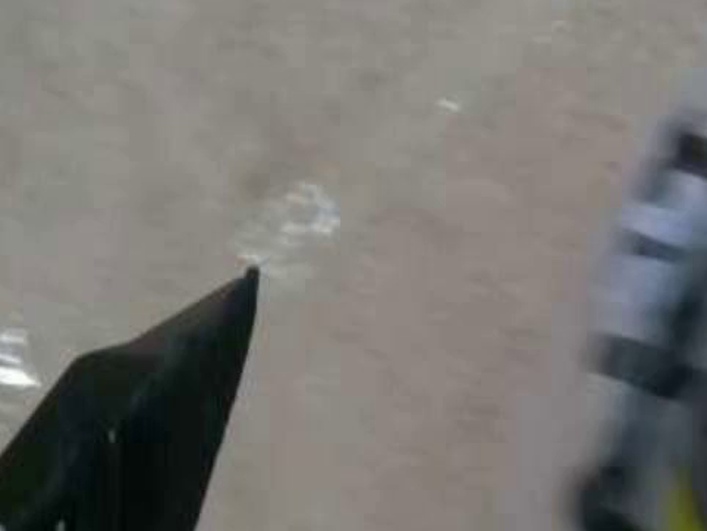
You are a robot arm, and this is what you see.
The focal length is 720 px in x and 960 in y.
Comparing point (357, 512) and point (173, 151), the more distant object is point (173, 151).
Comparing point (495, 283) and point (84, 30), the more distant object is point (84, 30).
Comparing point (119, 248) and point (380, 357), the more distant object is point (119, 248).
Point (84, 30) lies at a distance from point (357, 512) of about 32 cm.
